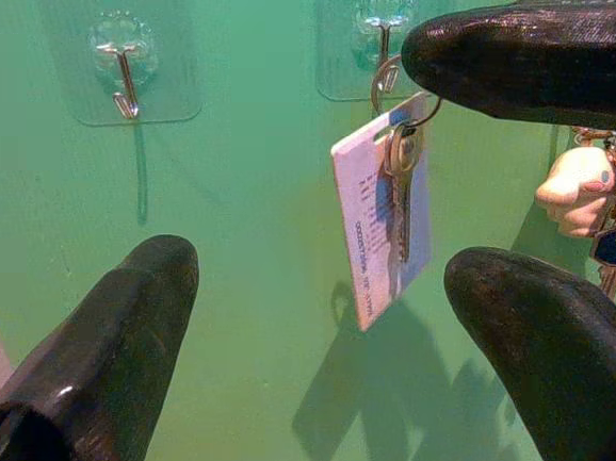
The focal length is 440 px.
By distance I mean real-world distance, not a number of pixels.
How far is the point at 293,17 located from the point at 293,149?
0.053 metres

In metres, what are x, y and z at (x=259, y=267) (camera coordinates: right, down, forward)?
(-0.024, 0.018, 0.217)

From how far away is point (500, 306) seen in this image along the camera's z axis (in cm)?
8.6

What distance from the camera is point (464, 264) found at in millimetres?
97

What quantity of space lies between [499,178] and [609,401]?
16.0 cm

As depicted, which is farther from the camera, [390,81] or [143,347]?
[390,81]

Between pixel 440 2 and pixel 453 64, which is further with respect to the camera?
pixel 440 2

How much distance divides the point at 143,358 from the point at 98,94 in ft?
0.457

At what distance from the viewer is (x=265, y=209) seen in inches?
8.01

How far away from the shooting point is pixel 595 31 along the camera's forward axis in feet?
0.318

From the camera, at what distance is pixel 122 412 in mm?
65

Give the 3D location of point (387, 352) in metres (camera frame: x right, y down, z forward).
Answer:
(0.046, 0.070, 0.253)

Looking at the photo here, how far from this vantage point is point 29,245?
20.0 centimetres

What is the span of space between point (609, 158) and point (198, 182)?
0.171 meters

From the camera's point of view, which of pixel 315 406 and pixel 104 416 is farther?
pixel 315 406

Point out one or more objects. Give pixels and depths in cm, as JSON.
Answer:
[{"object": "hook", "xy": [383, 45], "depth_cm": 17.6}, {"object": "keys", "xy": [398, 180], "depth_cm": 15.3}]

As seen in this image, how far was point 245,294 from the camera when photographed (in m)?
0.223

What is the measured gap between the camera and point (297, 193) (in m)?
0.202
